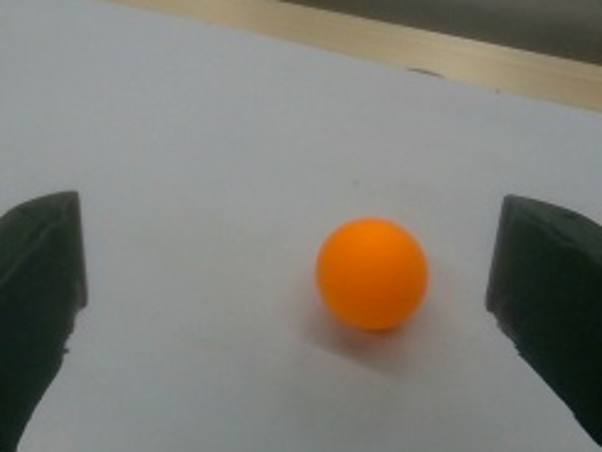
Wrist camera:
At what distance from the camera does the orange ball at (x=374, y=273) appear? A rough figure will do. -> 7in.
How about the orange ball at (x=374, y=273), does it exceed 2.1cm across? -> Yes.
